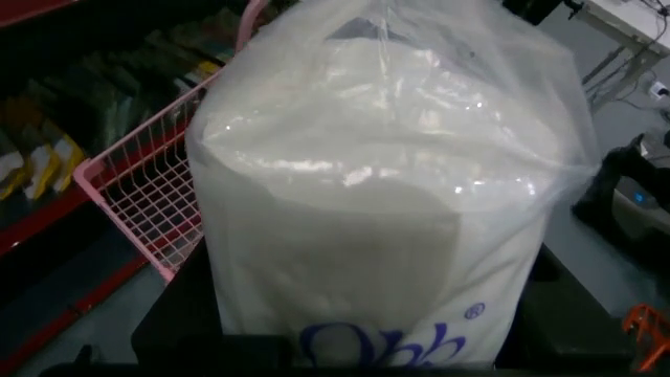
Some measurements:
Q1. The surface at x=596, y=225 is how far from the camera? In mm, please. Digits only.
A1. 1576

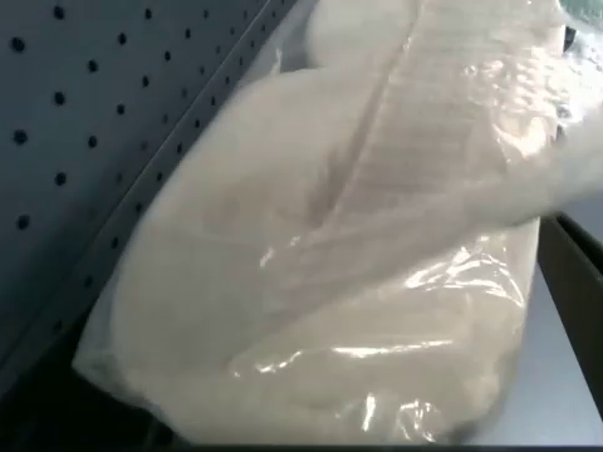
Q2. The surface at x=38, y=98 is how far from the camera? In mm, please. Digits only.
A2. 180

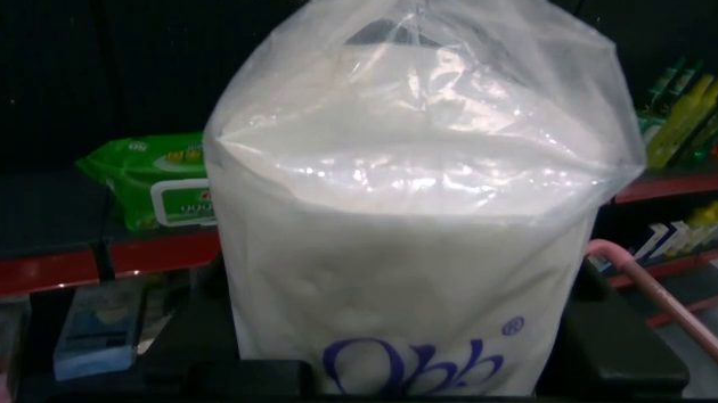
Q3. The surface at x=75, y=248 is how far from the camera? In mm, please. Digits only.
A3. 391

